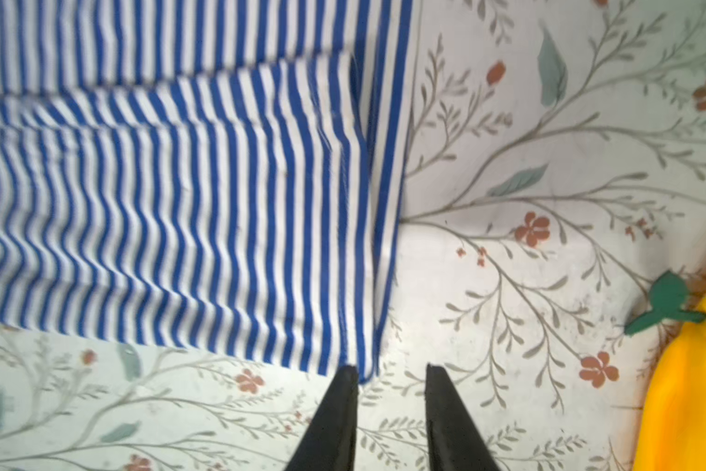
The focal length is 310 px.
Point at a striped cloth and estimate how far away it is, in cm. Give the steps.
Location: (162, 215)
Edges: (161, 84), (161, 344)
Size in the image = 344 − 84 = 260 px
Real size ≈ 12.4 cm
Distance = focal length × real size / size in the image = 310 × 12.4 / 260 = 14.8 cm
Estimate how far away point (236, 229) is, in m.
0.155
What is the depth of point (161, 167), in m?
0.152
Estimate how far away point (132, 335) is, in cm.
16.6
